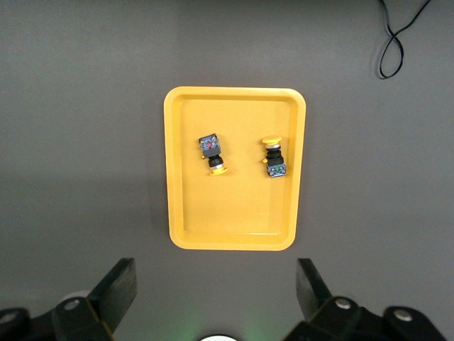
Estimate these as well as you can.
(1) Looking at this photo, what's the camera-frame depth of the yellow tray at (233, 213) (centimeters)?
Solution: About 59.8 cm from the camera.
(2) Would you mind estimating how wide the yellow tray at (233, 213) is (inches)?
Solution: 10.5 in, roughly.
